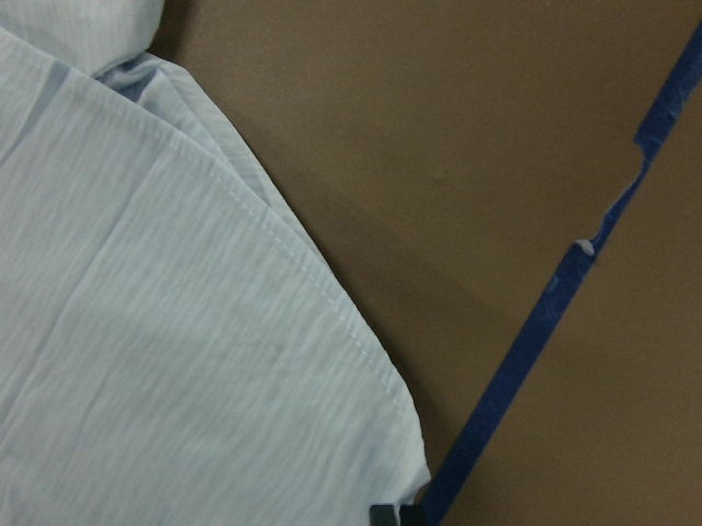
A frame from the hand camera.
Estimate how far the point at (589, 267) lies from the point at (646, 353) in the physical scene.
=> That's roughly 0.036 metres.
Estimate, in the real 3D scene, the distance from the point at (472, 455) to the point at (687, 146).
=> approx 0.136 metres
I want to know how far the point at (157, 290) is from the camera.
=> The depth is 0.204 metres.
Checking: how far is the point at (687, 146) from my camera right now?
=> Roughly 0.181 metres.
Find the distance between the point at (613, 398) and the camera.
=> The depth is 0.180 metres.
